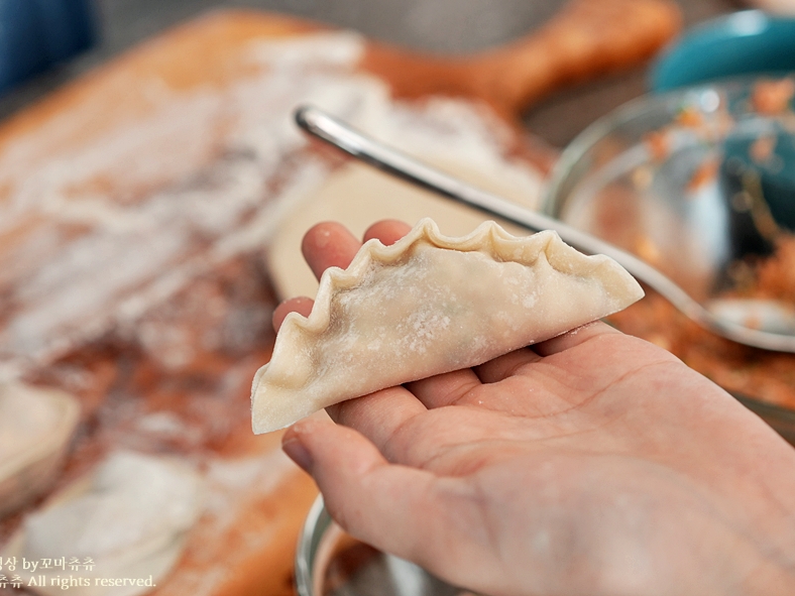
Query: What is the depth value of the dumpling wrapper @ 431,316?
Result: The dumpling wrapper @ 431,316 sits about 25.7 centimeters away.
Query: What is the depth value of the point at 304,383?
Result: The point at 304,383 sits about 25.4 centimeters away.
Query: What is the depth value of the point at 525,496?
Result: The point at 525,496 sits about 20.7 centimeters away.
Query: What is the depth value of the point at 689,481?
Result: The point at 689,481 sits about 21.6 centimeters away.
